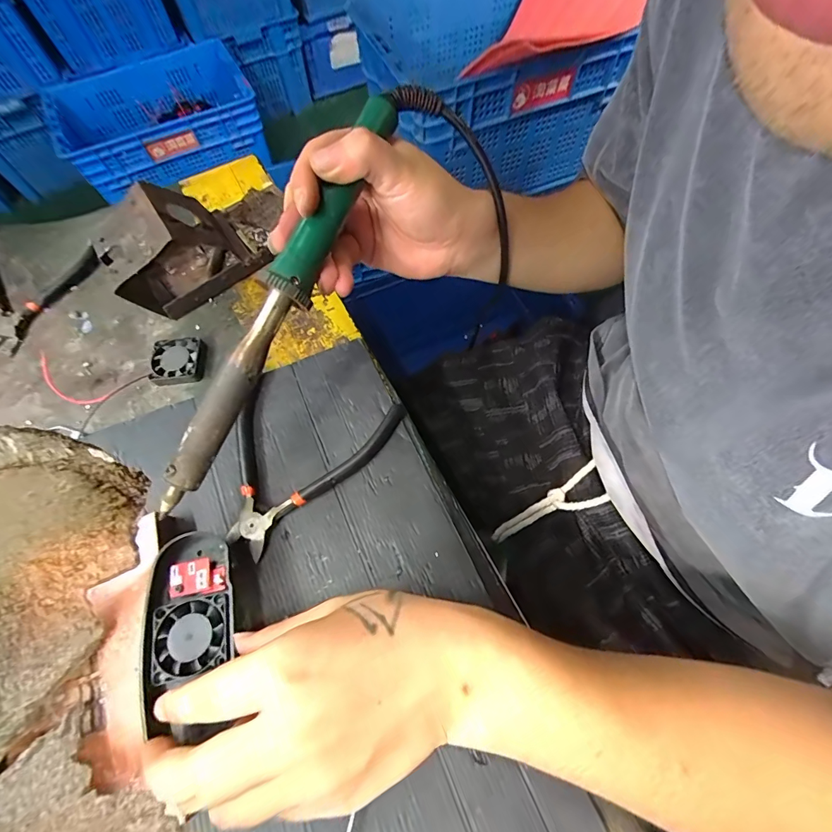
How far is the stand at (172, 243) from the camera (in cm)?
35.7
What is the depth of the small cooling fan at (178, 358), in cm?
35.1
